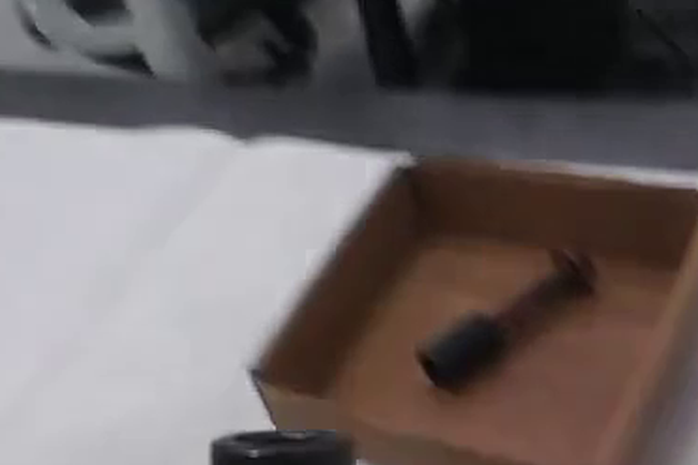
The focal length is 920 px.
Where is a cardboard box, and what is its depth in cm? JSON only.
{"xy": [541, 441], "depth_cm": 38.3}
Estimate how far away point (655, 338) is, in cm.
34.9
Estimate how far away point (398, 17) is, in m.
1.480
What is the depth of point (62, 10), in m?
1.513
